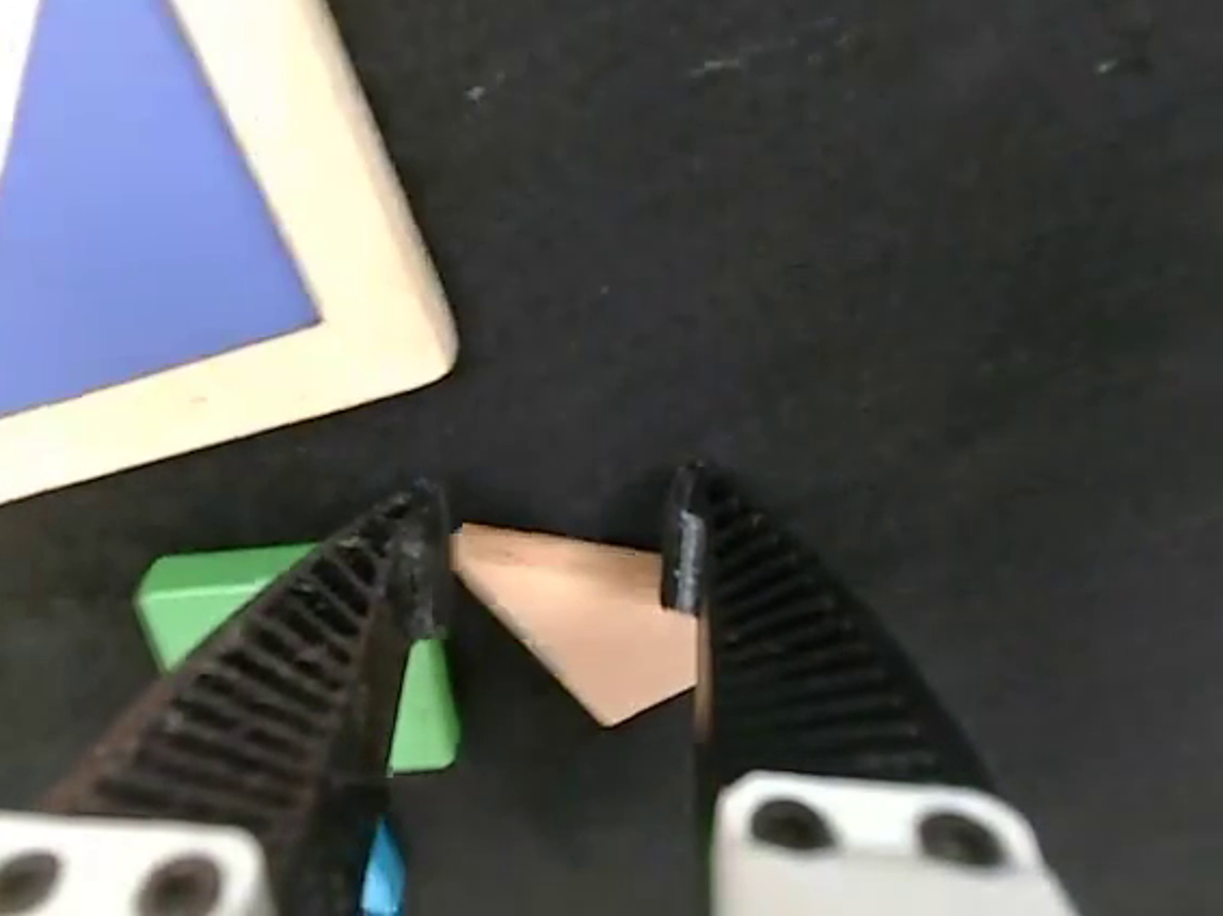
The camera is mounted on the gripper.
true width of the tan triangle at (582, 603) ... 0.8 in
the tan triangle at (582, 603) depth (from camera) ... 5.0 in
